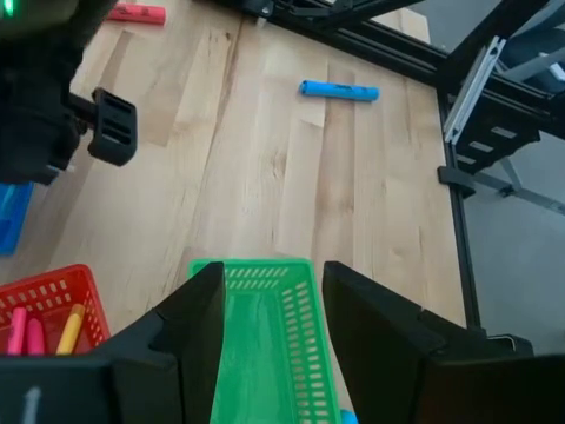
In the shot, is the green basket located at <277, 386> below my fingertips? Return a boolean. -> True.
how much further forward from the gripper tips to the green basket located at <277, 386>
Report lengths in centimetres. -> It's 17.1 centimetres.
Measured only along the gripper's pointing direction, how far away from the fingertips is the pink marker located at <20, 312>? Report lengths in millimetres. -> Around 144 millimetres forward.
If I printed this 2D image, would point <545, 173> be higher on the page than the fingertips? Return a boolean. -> True.
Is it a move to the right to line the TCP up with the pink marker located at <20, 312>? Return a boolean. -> false
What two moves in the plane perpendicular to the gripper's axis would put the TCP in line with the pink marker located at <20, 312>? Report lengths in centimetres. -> The alignment correction needed for the pink marker located at <20, 312> in the end effector's frame is 17.7 centimetres left and 11.0 centimetres down.
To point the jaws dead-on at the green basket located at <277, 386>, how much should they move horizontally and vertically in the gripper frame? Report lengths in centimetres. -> Move the gripper 2.1 centimetres right and 20.5 centimetres down.
